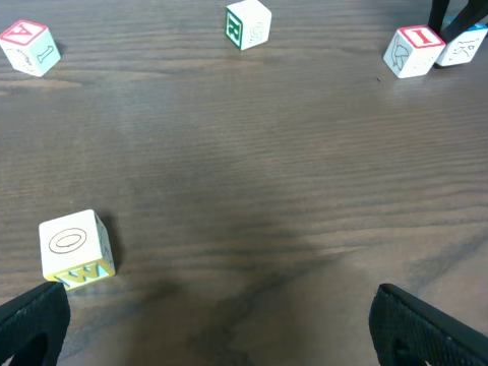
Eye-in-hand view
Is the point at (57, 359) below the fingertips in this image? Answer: Yes
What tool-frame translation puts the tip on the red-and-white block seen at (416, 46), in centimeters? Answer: Right: 16.2 cm, up: 5.6 cm, forward: 21.7 cm
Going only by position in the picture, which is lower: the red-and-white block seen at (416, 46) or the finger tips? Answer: The finger tips
